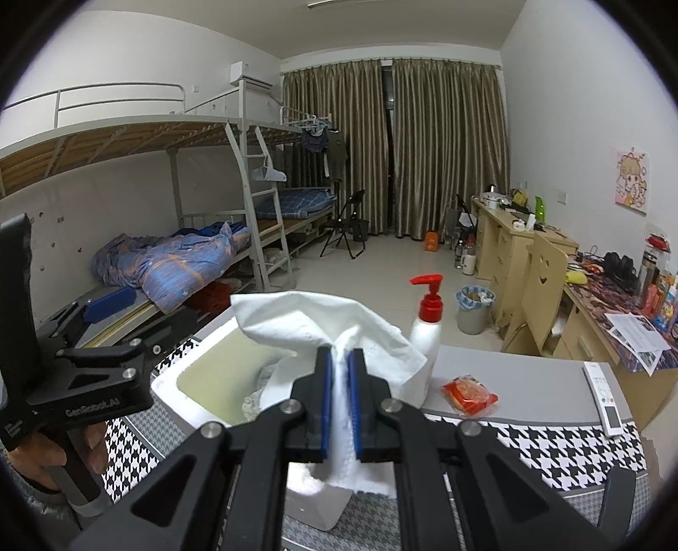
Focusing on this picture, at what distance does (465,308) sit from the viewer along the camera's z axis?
1568 mm

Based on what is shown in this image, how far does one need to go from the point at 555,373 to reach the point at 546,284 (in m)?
0.68

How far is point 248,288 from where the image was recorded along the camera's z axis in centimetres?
231.5

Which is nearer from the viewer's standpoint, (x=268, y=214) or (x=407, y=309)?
(x=407, y=309)

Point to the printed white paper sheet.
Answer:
(638, 335)

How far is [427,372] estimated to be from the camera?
29.4cm

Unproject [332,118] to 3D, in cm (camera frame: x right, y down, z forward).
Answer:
(-9.6, -250.6, 323.6)

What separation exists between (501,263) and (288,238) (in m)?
2.42

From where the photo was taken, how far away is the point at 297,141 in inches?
127.95

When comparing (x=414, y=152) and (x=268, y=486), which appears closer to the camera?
(x=268, y=486)

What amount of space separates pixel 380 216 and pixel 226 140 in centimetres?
237.1

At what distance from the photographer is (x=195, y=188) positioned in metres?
2.36

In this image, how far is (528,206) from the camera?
2154 millimetres

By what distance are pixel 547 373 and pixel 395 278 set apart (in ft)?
7.04

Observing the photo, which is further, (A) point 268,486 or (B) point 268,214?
(B) point 268,214

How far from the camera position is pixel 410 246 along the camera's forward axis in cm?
335.7

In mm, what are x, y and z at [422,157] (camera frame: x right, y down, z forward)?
(1137, -1793, 3100)

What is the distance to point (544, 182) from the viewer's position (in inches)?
67.26
